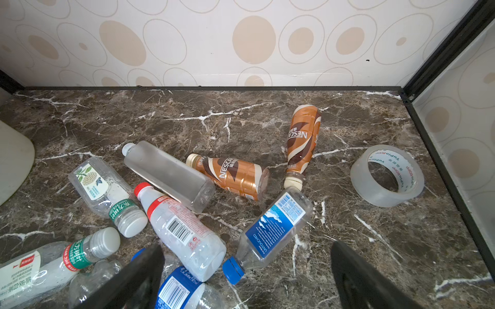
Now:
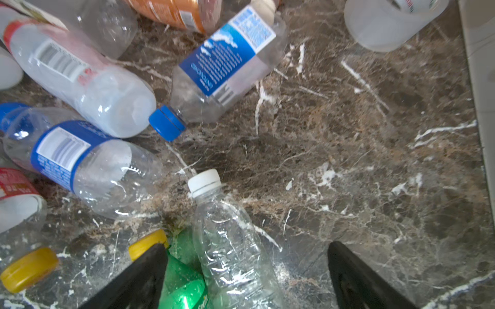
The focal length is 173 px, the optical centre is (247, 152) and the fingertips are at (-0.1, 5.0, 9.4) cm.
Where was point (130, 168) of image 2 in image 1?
out of view
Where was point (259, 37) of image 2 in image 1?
[295, 214]
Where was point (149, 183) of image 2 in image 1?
out of view
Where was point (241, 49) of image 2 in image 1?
[284, 224]
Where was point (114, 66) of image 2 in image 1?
[207, 232]
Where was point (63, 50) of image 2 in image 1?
[181, 222]
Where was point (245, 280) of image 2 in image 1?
out of view
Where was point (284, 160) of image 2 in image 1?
[318, 303]
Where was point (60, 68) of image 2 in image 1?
[178, 235]
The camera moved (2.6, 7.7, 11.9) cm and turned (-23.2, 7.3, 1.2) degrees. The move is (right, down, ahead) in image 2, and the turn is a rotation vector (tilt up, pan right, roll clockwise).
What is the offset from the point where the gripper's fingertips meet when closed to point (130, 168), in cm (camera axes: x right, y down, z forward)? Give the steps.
Match in image 1: out of view, so can't triangulate
Depth ≈ 15.0 cm
Right of the camera = (x - centre x) * depth / focal length = (130 - 247) * 15.0 / 173 = -10.1 cm
Down from the camera = (y - centre y) * depth / focal length = (168 - 152) * 15.0 / 173 = 1.4 cm
From the fingertips = (right, down, depth) - fingertips = (-10.1, 1.4, 15.0) - (-0.1, 5.0, 9.4) = (-10.0, -3.6, 5.6) cm
If I closed now, would that point be between the fingertips? no
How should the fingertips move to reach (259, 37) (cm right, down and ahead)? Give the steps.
Match in image 1: (295, 214)
Lens distortion: small, but non-square pixels can throw off triangulation
Depth ≈ 16.4 cm
Right of the camera ≈ 1.1 cm
Down from the camera ≈ -10.3 cm
From the fingertips = (right, down, depth) - fingertips = (1.1, -10.3, 16.4) - (-0.1, 5.0, 9.4) = (1.2, -15.3, 7.0) cm
If I closed now, would that point be between the fingertips? no
